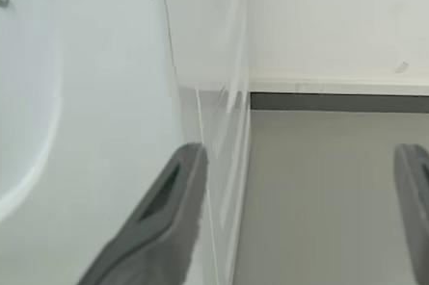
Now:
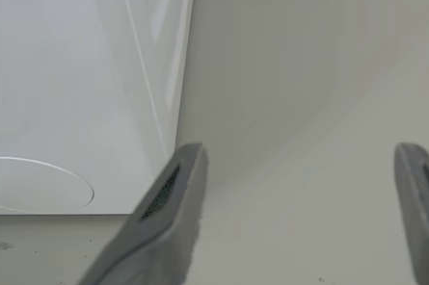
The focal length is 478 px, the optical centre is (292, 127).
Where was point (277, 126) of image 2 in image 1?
out of view
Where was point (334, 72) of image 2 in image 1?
[373, 243]
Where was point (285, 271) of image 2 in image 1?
out of view
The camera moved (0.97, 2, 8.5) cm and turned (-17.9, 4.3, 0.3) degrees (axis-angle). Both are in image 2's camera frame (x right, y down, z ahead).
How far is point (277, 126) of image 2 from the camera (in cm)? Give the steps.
Same point in image 1: out of view, so can't triangulate
Estimated depth ~ 60.2 cm
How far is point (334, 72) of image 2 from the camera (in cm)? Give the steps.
Same point in image 1: (373, 243)
Lens distortion: small
With the camera's turn undone = (373, 243) rotated by (17.9, -4.3, -0.3) degrees = (335, 91)
Shift in y = 91 - 72 = 19 px
Pixels from centre = 91 - 127 = -36 px
Depth = (focal length * move down - pixels from centre * move ahead) / shift = (478 * 2 - (-36) * 8.5) / 19 = (956 - (-306)) / 19 = 1262 / 19 = 66.4 cm
